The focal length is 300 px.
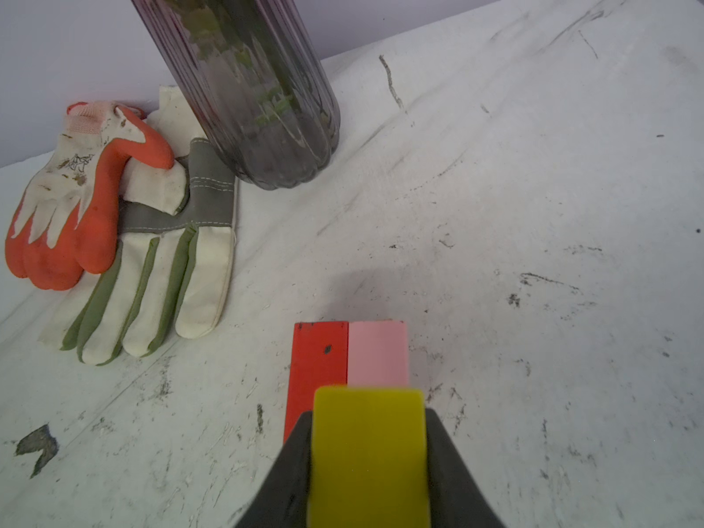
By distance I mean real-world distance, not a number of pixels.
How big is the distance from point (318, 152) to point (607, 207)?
0.208 meters

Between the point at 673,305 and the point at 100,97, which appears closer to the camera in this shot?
the point at 673,305

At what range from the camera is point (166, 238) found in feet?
0.779

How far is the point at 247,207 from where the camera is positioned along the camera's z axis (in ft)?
0.820

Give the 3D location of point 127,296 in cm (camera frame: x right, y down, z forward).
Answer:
(-16.6, 2.2, 22.9)

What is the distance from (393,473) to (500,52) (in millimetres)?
323

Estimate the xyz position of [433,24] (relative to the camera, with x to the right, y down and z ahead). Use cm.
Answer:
(8.3, -22.8, 29.2)

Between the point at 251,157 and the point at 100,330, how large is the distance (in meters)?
0.158

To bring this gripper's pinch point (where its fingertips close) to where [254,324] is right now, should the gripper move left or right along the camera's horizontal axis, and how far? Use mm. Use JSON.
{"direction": "left", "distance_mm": 71}

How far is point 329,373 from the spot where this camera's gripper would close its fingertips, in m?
0.052

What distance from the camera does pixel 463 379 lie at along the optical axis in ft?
0.572

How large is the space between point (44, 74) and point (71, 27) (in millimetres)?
59

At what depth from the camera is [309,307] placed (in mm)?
208

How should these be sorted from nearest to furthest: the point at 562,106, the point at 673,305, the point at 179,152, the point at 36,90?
1. the point at 673,305
2. the point at 562,106
3. the point at 179,152
4. the point at 36,90

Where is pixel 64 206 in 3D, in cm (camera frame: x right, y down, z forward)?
(-23.3, -4.4, 25.1)

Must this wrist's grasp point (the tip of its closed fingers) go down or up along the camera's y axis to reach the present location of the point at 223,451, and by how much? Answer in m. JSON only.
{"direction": "down", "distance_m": 0.058}

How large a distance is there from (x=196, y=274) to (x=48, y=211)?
0.147m

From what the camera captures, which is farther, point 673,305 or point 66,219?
point 66,219

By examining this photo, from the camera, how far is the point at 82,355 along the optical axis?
0.702 feet

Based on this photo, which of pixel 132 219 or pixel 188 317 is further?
pixel 132 219

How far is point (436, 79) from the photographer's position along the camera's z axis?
263mm

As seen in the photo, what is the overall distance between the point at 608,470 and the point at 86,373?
329 millimetres

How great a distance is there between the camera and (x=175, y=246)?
0.228 metres

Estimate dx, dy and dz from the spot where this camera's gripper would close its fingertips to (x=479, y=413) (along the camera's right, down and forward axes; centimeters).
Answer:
(6.9, 3.1, 7.1)

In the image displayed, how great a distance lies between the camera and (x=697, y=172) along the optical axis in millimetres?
190

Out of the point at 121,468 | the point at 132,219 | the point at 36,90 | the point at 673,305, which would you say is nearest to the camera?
the point at 673,305

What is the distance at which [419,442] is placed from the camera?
7.3 cm
